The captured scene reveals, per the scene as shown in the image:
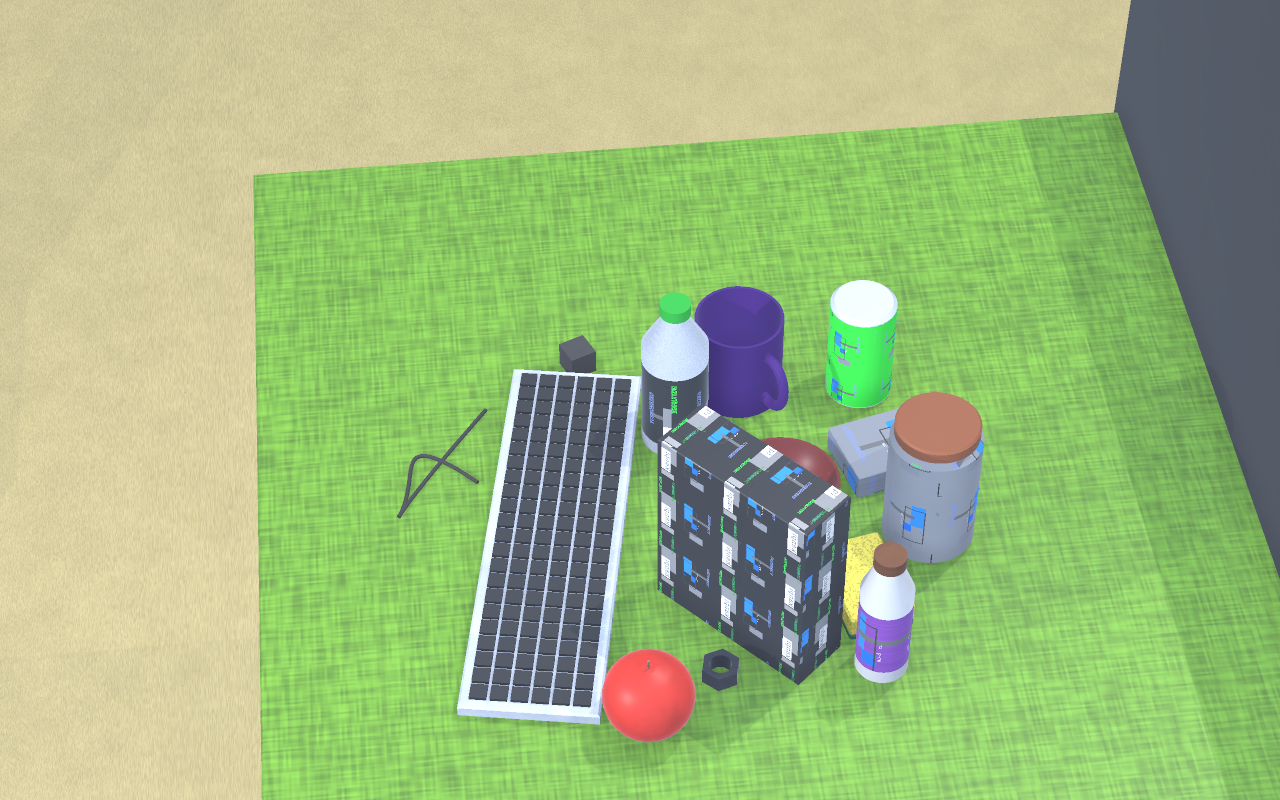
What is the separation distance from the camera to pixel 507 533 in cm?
266.9

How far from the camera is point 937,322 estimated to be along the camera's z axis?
289.2cm

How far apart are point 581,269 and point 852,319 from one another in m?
0.358

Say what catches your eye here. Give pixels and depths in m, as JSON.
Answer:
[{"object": "bottle", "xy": [885, 616], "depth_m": 2.495}]

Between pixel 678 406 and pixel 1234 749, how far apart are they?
617 mm

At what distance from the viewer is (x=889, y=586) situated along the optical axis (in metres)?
2.478

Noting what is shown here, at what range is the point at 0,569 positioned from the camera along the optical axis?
3782 mm

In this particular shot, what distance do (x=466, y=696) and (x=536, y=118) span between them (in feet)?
6.654

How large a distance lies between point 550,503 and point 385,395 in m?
0.237

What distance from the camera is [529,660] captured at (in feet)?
8.402

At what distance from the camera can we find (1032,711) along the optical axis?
2.539 metres

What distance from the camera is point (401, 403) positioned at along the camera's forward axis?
281.4 cm

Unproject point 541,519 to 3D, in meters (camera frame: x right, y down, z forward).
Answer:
(-0.094, 0.115, 2.681)

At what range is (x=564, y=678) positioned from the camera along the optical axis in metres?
2.546

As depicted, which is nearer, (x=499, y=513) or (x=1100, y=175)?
(x=499, y=513)

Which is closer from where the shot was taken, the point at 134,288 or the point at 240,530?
the point at 240,530

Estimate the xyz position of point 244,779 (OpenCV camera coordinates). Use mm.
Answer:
(-500, 480, 3536)

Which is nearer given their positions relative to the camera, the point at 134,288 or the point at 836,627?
the point at 836,627
